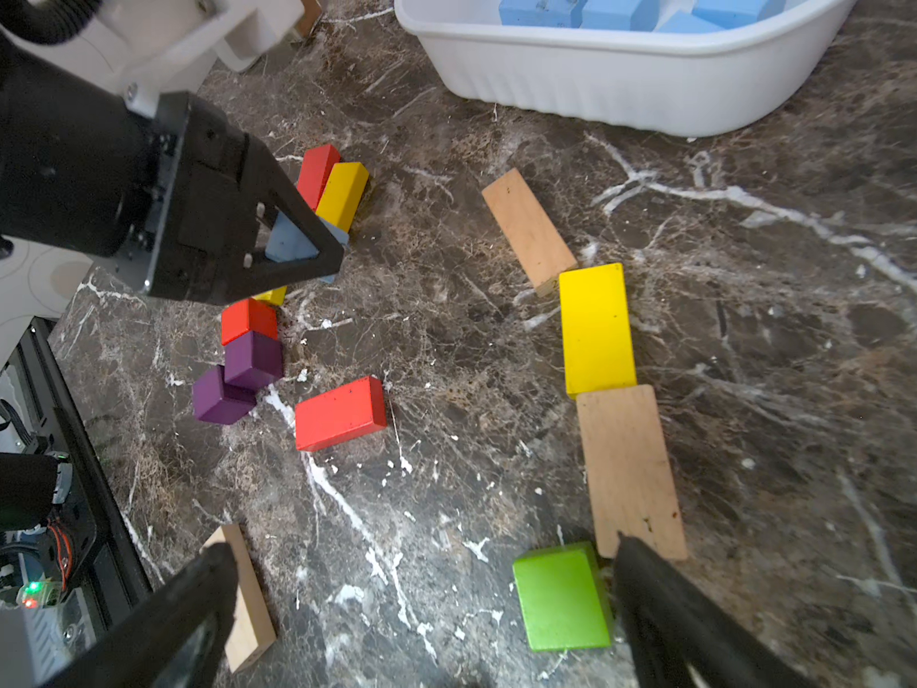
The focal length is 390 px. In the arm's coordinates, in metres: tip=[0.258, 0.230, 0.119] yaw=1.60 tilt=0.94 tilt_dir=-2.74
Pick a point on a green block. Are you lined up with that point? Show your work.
Green block: pixel (561, 595)
Where the gripper would land if lowered straight down: (526, 536)
Offset right in the picture ≈ 0.018 m
Offset up in the picture ≈ -0.018 m
Picture right, in the arm's axes = (cos(yaw), sin(yaw)) = (cos(1.60), sin(1.60)) = (-0.029, 1.000)
Picture up, in the arm's axes = (-sin(yaw), cos(yaw)) = (-1.000, -0.029)
Move = offset right · picture right + offset up · picture up = 0.018 · (-0.029, 1.000) + (-0.018) · (-1.000, -0.029) = (0.017, 0.019) m
New position = tip + move = (0.258, 0.230) + (0.017, 0.019) = (0.275, 0.249) m
Length of the move = √(0.017² + 0.019²) = 0.025 m
Lined up (within 0.02 m)? 0.025 ≥ 0.02, so no
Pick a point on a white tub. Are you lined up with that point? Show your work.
White tub: pixel (619, 83)
Where the gripper would land if lowered straight down: (526, 536)
Offset right in the picture ≈ 0.074 m
Offset up in the picture ≈ 0.193 m
Picture right, in the arm's axes = (cos(yaw), sin(yaw)) = (cos(1.60), sin(1.60)) = (-0.029, 1.000)
Picture up, in the arm's axes = (-sin(yaw), cos(yaw)) = (-1.000, -0.029)
Move = offset right · picture right + offset up · picture up = 0.074 · (-0.029, 1.000) + 0.193 · (-1.000, -0.029) = (-0.195, 0.068) m
New position = tip + move = (0.258, 0.230) + (-0.195, 0.068) = (0.063, 0.298) m
Length of the move = √((-0.195)² + 0.068²) = 0.207 m
Lined up (within 0.02 m)? 0.207 ≥ 0.02, so no
